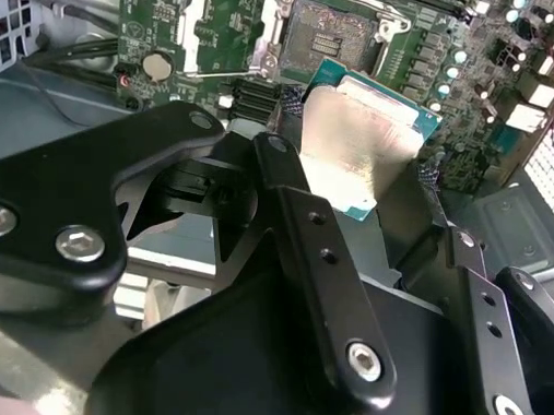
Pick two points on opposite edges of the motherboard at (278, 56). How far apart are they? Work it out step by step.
Physical size ~ 30.2 cm
Edge pixels: (119, 56), (544, 56)
Size in pixels = 544 - 119 = 425 px
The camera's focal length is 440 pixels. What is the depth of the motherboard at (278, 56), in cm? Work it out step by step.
Distance = focal length * physical size / size in pixels = 440 * 30.2 / 425 = 31.3 cm
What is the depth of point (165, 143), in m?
0.091
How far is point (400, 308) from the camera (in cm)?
8.5
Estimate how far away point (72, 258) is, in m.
0.061
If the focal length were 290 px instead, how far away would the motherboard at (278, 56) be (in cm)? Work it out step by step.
Distance = focal length * physical size / size in pixels = 290 * 30.2 / 425 = 20.6 cm
